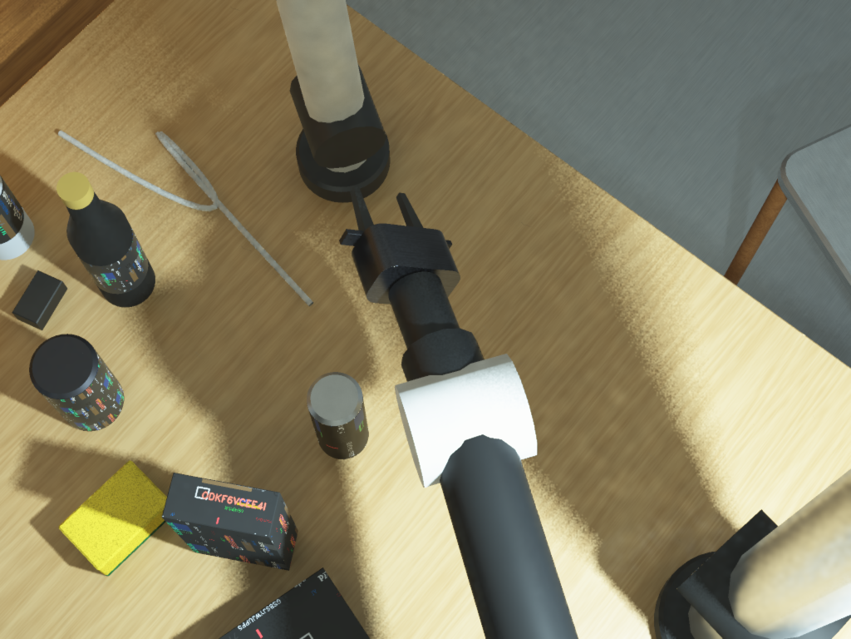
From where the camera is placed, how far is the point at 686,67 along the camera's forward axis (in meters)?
2.532

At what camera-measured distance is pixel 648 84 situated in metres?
2.519

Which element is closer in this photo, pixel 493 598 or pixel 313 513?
pixel 493 598

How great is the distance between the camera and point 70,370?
125.1 centimetres

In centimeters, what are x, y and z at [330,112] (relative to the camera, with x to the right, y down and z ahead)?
(-9.4, -20.4, 129.6)

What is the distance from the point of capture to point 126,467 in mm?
1302

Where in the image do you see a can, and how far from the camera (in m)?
(76, 382), 1.247 m

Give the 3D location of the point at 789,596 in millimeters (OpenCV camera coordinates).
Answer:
(256, 196, 924)

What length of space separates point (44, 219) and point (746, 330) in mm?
771

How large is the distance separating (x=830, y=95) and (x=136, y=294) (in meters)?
1.613

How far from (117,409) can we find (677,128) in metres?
1.461

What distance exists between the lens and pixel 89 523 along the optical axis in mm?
1282

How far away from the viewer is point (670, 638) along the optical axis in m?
1.247

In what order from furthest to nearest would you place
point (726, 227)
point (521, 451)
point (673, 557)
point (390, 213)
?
point (726, 227), point (390, 213), point (673, 557), point (521, 451)

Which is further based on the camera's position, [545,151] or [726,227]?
[726,227]

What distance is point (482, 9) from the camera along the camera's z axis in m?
2.579

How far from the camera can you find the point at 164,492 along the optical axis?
133.4 cm

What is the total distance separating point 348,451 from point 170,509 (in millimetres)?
221
